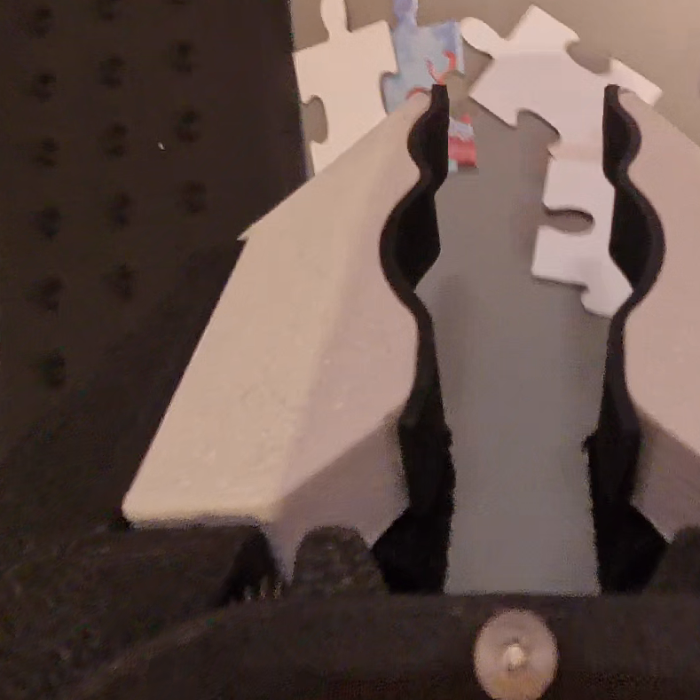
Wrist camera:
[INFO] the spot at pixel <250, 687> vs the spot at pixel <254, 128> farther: the spot at pixel <254, 128>
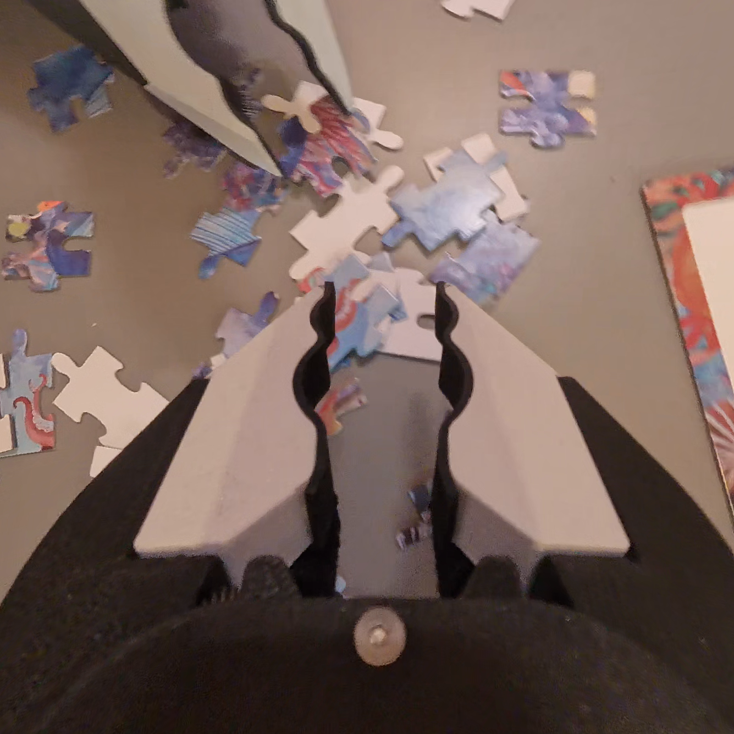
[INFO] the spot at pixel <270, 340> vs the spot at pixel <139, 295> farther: the spot at pixel <139, 295>
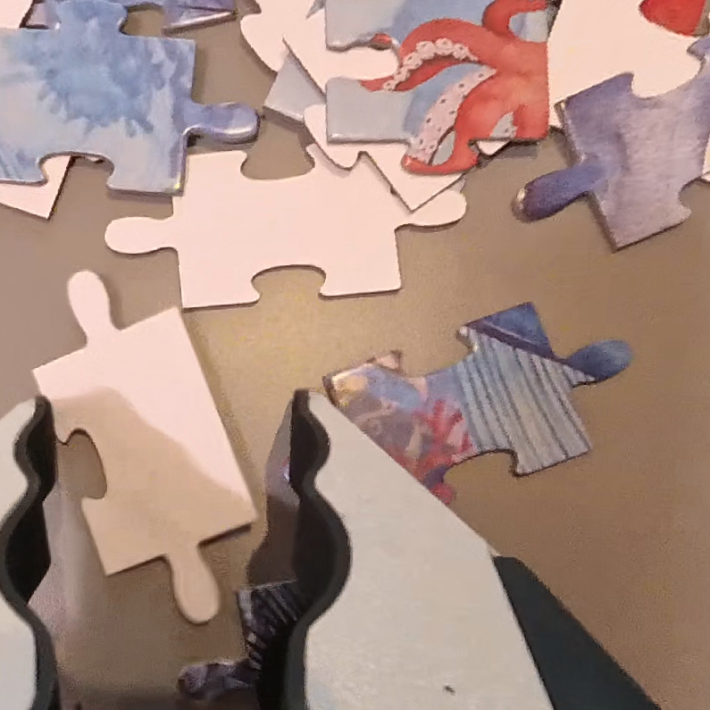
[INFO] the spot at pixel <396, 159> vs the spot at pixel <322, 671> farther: the spot at pixel <396, 159>
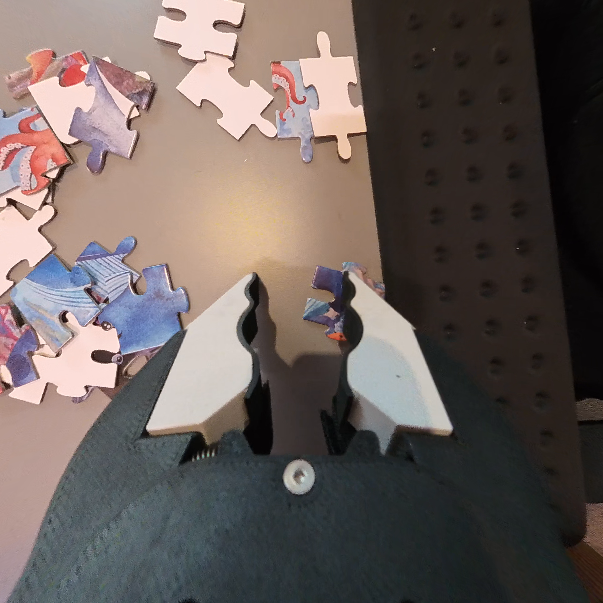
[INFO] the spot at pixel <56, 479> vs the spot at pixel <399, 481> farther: the spot at pixel <56, 479>
